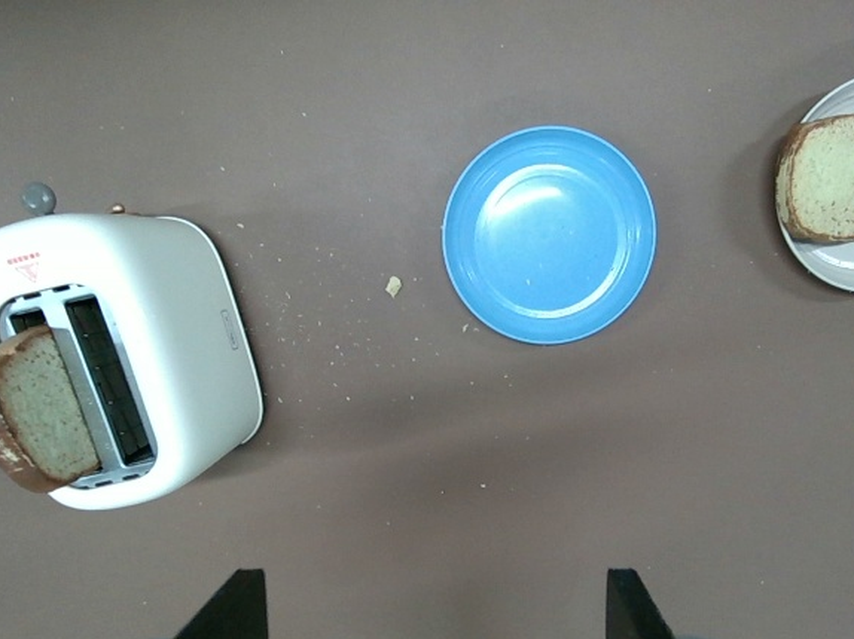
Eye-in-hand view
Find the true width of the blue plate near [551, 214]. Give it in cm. I'd put it at 19.8 cm.
